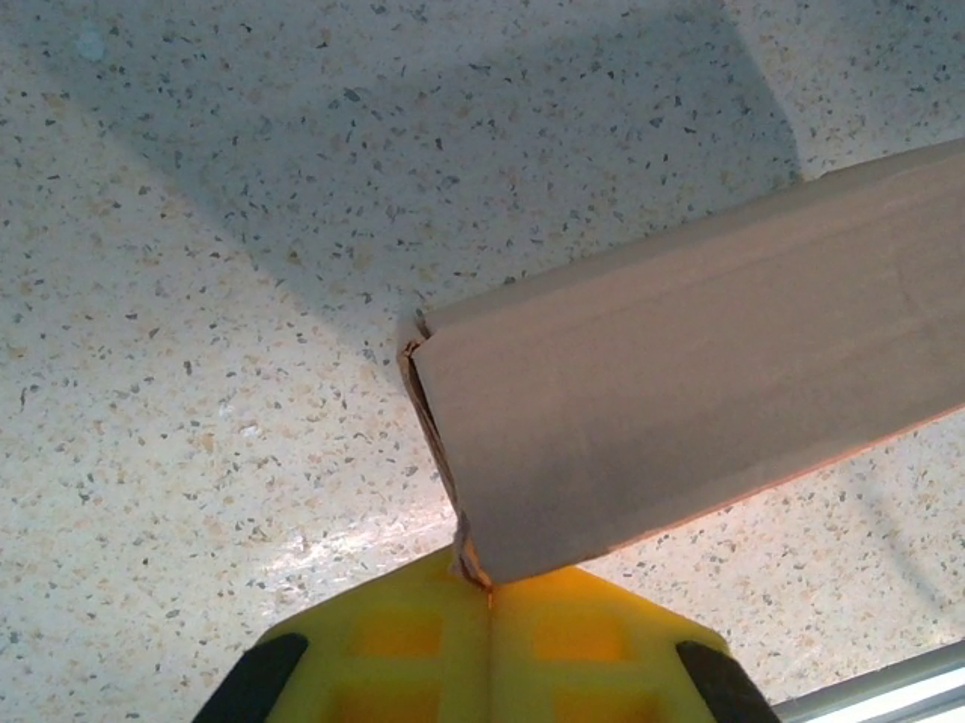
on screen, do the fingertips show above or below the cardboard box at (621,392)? below
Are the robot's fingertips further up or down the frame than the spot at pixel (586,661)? up
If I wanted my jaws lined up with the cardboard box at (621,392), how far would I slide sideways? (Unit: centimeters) 1.7 to the right
